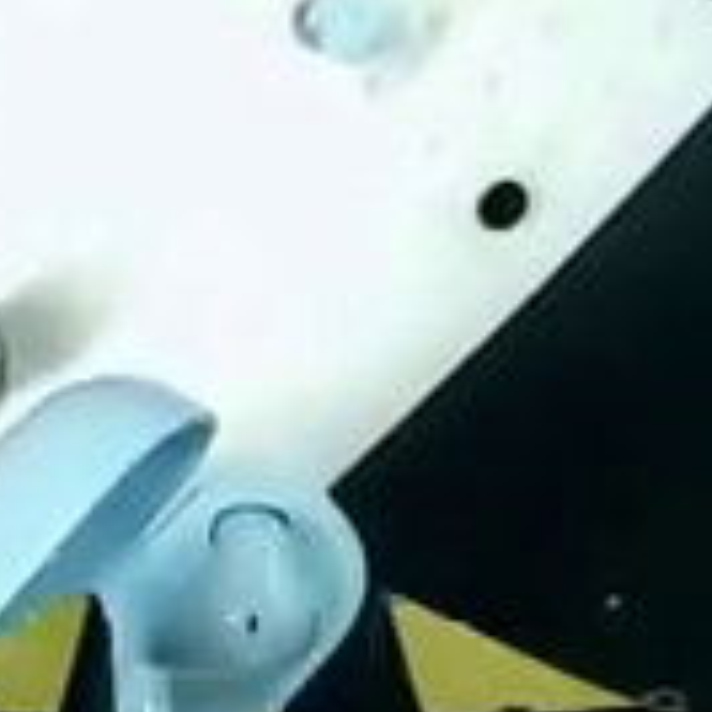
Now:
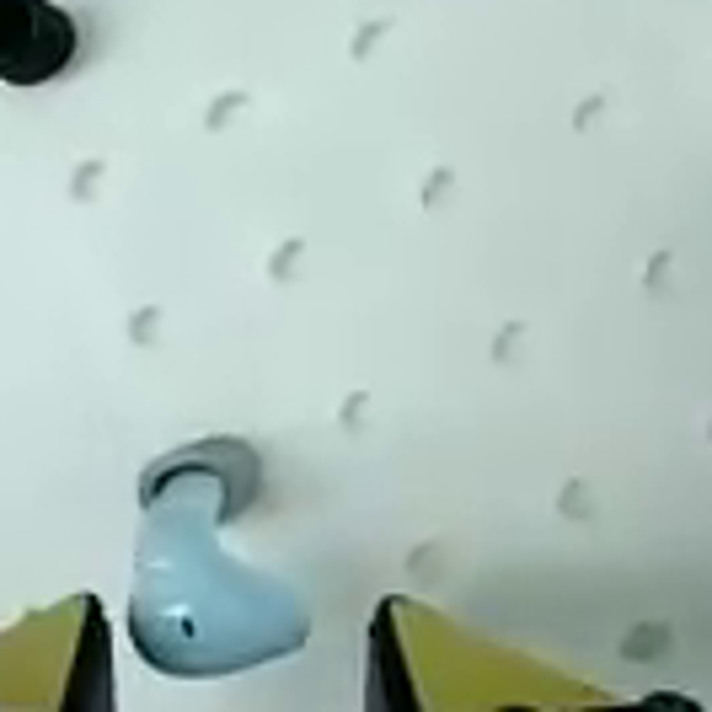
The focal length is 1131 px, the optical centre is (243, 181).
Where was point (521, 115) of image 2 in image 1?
out of view
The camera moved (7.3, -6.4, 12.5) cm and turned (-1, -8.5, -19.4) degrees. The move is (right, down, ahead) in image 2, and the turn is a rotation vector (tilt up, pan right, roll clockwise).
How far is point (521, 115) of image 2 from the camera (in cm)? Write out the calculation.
Same point in image 1: out of view, so can't triangulate
Depth ~ 13.1 cm
